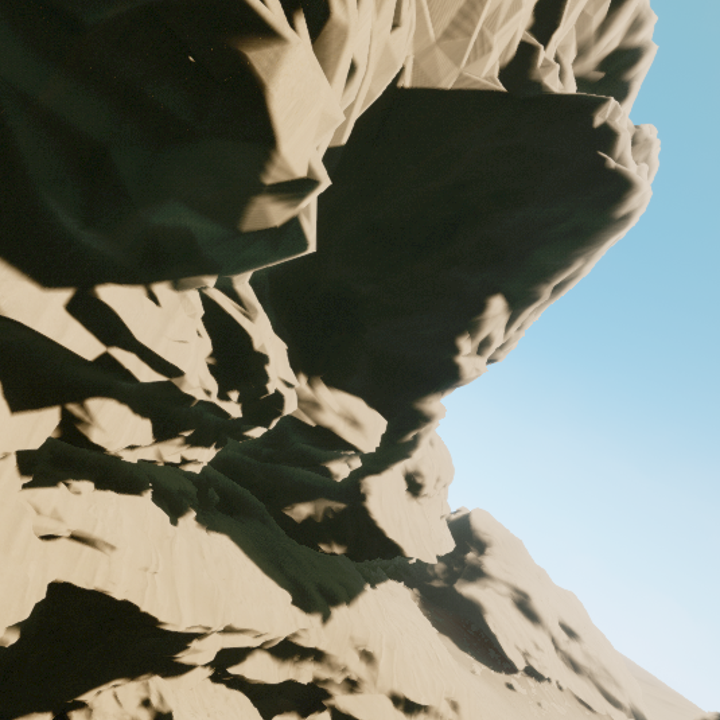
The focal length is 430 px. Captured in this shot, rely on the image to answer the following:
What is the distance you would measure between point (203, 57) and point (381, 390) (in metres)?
22.1

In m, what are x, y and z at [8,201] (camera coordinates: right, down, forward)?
(-5.67, -2.56, 6.82)

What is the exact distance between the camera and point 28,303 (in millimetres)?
7601

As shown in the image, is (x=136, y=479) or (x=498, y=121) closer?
(x=136, y=479)

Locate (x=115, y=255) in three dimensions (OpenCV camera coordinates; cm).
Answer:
(-529, -226, 917)

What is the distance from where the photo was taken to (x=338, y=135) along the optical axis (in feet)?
45.0

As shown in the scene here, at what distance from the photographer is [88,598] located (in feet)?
42.4

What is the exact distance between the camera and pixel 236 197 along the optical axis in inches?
304

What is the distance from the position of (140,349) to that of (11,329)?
9.02ft

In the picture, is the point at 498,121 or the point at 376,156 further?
the point at 498,121

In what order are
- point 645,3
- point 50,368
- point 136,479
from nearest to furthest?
point 50,368
point 136,479
point 645,3

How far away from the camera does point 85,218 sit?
7.21 metres

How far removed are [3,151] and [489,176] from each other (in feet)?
62.9

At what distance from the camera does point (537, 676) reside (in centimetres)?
6438

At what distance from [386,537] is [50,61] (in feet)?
92.0

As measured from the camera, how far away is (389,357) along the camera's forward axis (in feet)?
85.6

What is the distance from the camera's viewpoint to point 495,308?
25.6 m

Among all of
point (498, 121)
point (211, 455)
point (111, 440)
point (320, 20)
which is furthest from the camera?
point (498, 121)

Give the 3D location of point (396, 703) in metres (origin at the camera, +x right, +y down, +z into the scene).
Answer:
(2.25, 21.46, 26.86)

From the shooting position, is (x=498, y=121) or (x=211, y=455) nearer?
(x=211, y=455)

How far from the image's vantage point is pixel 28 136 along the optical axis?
6.34m

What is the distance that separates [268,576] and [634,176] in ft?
94.0

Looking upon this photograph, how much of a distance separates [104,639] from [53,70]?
16.2 metres
